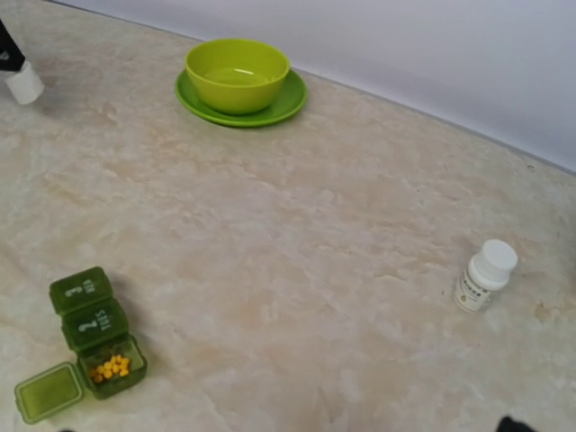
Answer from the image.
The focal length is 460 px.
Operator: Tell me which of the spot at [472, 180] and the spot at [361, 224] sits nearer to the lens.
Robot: the spot at [361, 224]
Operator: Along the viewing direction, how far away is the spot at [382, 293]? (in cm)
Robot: 35.8 centimetres
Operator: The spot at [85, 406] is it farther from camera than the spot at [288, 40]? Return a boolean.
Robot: false
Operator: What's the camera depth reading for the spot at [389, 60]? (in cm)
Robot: 56.7 centimetres
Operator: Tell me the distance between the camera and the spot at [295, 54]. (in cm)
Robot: 61.9 centimetres
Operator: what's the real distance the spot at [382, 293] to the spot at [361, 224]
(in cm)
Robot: 7.4 centimetres
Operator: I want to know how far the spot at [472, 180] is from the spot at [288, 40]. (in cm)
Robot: 31.4 centimetres
